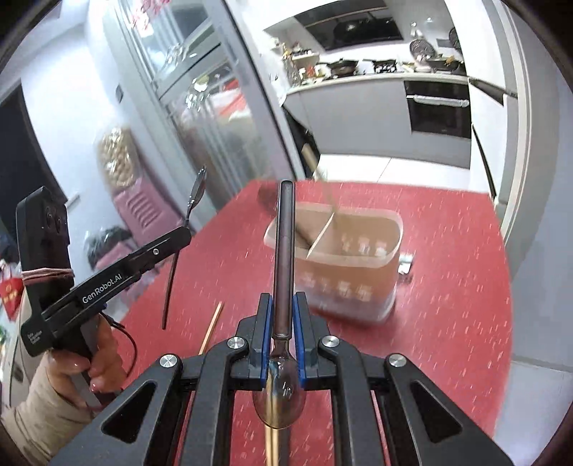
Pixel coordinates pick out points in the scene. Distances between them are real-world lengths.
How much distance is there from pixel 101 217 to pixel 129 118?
71.7cm

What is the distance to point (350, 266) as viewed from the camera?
20.4 centimetres

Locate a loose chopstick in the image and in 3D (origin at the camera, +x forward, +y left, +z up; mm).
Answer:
[211,326], at (354, 120, -142)

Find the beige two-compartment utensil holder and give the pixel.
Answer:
[344,251]

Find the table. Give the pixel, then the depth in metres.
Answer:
(448, 287), 0.256 metres

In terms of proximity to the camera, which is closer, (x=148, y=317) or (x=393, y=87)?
(x=148, y=317)

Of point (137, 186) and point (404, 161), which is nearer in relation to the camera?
point (137, 186)

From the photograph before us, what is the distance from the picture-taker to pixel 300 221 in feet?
0.964

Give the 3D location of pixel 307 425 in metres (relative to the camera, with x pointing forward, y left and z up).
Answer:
(0.196, -0.031, -0.214)

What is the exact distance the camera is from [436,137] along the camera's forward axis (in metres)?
1.288

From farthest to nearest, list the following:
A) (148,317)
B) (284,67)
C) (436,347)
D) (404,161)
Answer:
(284,67) > (404,161) > (148,317) > (436,347)

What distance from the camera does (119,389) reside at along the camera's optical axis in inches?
4.80

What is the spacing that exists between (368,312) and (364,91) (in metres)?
1.896

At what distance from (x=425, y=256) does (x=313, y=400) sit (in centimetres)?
28.0

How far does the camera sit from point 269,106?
0.544 m

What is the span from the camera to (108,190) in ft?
3.816

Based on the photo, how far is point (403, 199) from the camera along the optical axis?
1.433 ft

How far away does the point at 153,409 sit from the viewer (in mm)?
42

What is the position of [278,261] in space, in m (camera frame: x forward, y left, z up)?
(0.132, 0.002, -0.010)

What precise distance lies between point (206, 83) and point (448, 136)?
1729 mm
